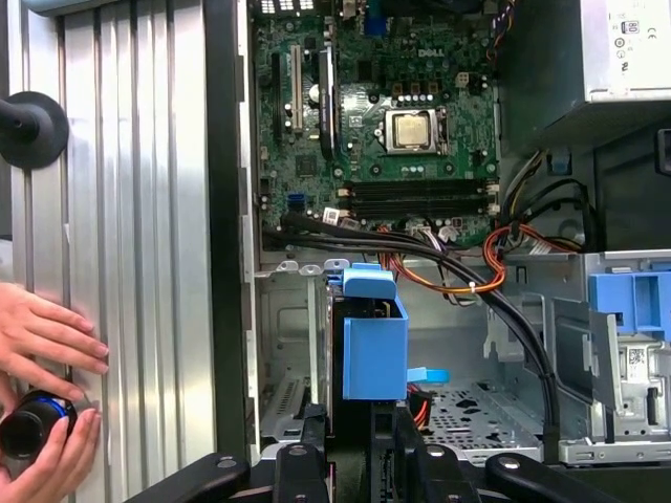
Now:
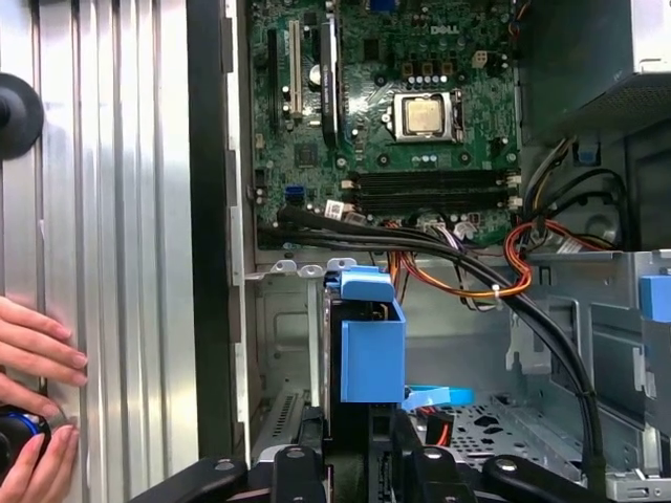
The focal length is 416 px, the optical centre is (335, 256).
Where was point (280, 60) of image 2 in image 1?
[283, 80]
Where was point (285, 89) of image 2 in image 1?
[287, 107]
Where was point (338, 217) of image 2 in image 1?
[334, 222]
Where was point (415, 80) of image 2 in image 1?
[404, 98]
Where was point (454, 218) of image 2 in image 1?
[439, 222]
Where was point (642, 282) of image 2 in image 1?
[590, 279]
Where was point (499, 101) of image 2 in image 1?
[480, 116]
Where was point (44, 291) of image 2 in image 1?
[69, 290]
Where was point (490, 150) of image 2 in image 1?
[472, 161]
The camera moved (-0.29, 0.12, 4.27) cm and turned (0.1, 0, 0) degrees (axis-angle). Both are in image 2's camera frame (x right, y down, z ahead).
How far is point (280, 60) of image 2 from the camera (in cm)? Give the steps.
Match in image 1: (283, 80)
Lens distortion: small
Without the rotation = (283, 80) rotated by (-0.1, 0, 0) degrees = (283, 81)
Parallax in y = 81 - 60 = 21 px
Pixels from centre = 81 - 256 = -175 px
Depth = (focal length * move down - pixels from centre * move ahead) / parallax = (416 * 0.12 - (-175) * 4.27) / 21 = (49.92 - (-747.25)) / 21 = 797.17 / 21 = 38.0 cm
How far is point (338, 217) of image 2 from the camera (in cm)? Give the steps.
Match in image 1: (334, 222)
Lens distortion: small
Without the rotation = (334, 222) rotated by (-0.1, 0, 0) degrees = (334, 223)
Parallax in y = 223 - 217 = 6 px, too small to triangulate
Depth by eye ~ 31.3 cm
